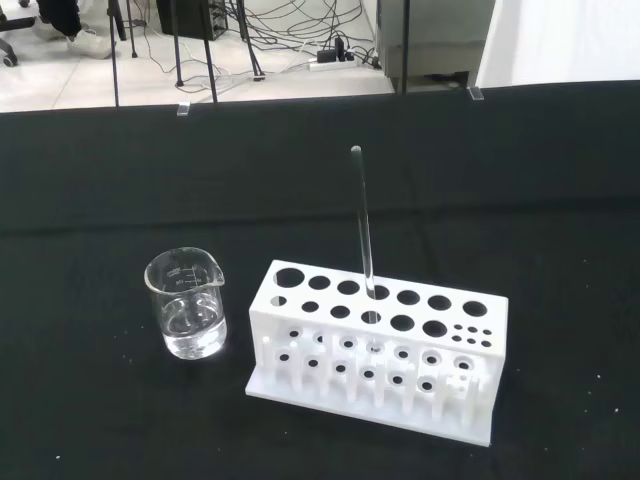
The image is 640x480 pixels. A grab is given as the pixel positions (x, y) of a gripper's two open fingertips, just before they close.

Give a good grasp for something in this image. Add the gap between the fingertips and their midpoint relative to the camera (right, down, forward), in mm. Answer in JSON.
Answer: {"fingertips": [[325, 178], [390, 181]], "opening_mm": 52, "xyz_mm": [28, -48, 485]}

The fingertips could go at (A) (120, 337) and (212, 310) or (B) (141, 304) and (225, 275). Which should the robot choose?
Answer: B

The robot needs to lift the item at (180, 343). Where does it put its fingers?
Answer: [[139, 301], [231, 279]]

